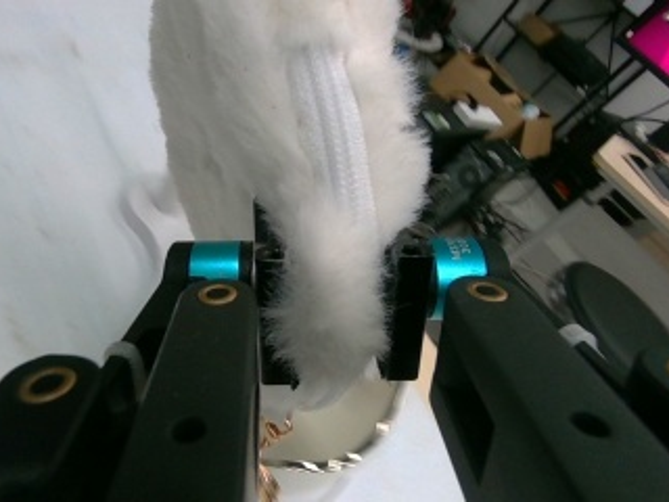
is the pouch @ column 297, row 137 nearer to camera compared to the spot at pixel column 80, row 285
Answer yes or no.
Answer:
yes
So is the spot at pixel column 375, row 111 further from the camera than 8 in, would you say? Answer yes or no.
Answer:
no
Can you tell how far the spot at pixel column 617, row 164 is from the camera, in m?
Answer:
1.174
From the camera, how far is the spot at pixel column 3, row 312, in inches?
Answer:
9.3
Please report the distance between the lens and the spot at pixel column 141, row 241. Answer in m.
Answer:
0.313
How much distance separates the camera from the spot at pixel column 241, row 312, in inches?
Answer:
2.8
